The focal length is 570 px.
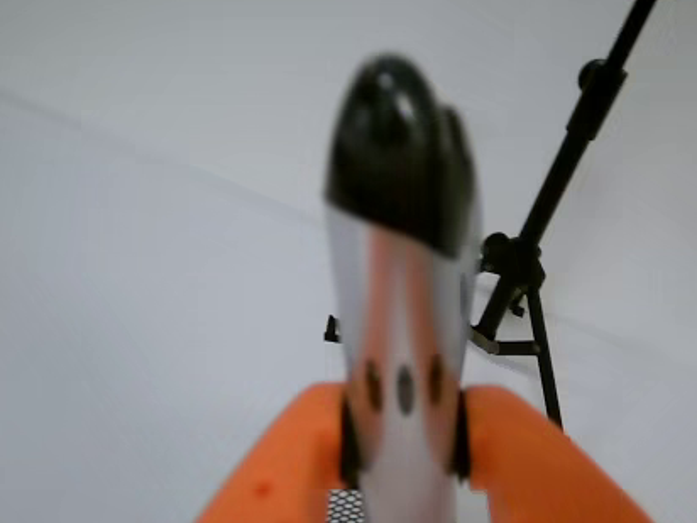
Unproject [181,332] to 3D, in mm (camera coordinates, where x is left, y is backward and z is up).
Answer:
(104, -383, -45)

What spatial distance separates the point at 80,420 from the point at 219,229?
19.6 centimetres

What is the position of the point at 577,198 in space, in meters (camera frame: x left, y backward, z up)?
(-0.178, -0.429, 0.049)

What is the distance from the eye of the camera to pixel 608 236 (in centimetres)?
43.5

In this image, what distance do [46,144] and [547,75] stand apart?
414mm

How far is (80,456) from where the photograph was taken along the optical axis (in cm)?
30.3

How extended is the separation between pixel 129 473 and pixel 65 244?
192mm

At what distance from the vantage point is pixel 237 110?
502mm

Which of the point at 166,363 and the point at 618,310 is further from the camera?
the point at 618,310

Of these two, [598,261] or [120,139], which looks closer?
[598,261]

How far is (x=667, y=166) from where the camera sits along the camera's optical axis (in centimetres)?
39.6

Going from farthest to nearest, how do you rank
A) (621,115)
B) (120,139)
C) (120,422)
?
(120,139) > (621,115) > (120,422)

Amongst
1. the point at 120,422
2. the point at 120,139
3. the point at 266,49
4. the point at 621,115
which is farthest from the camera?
the point at 120,139

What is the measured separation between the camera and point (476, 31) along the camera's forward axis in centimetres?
40.4

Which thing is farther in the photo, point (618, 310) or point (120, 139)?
point (120, 139)

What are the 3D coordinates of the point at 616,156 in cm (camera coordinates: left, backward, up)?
(-19.8, -40.6, 7.8)

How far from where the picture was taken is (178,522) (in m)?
0.283

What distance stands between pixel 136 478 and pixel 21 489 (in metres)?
0.047

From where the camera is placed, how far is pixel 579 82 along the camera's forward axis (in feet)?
1.027

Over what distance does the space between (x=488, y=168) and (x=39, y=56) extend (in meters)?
0.408

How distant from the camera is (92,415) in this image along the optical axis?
323 millimetres

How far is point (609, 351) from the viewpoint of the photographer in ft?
1.499

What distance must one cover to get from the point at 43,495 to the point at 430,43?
0.359m
